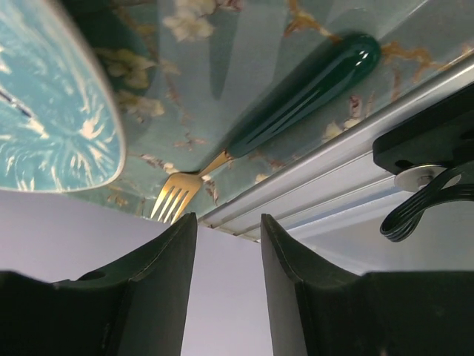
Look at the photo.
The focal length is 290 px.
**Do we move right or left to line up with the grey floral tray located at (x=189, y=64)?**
Relative to the gripper, the grey floral tray located at (x=189, y=64) is on the left.

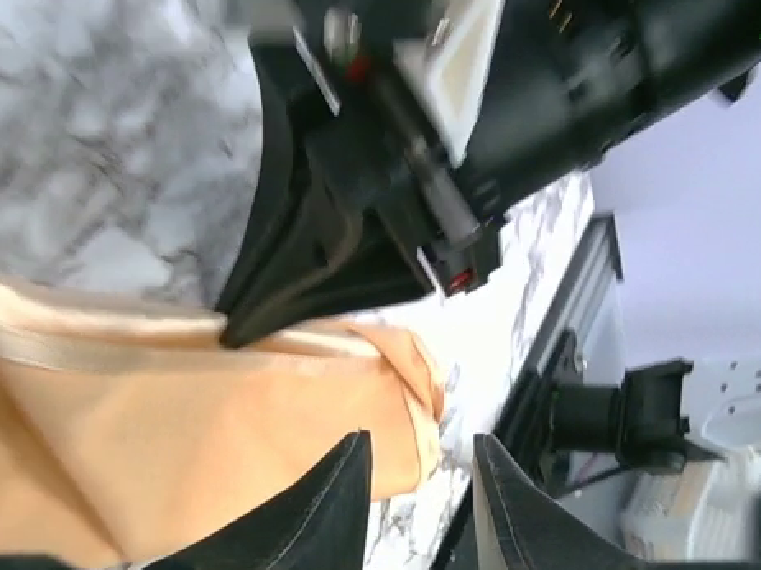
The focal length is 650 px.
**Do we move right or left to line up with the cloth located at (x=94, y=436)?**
Relative to the gripper, the cloth located at (x=94, y=436) is on the left.

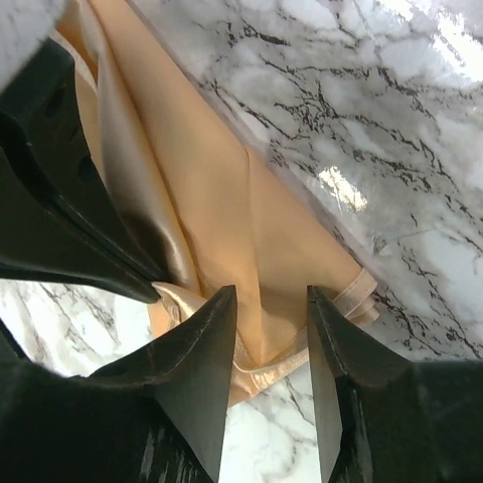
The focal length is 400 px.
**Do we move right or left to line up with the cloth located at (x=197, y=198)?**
Relative to the gripper, the cloth located at (x=197, y=198) is on the left.

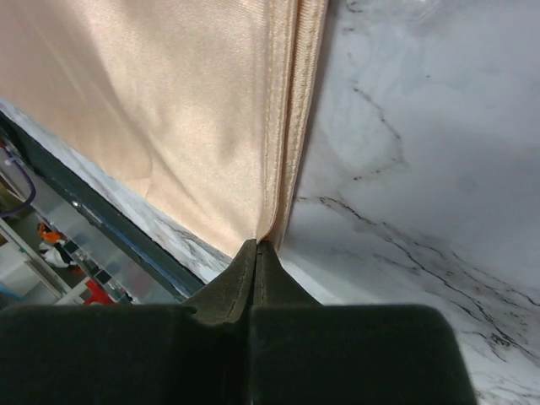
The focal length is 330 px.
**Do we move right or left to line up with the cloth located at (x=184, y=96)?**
Relative to the gripper, the cloth located at (x=184, y=96) is on the left.

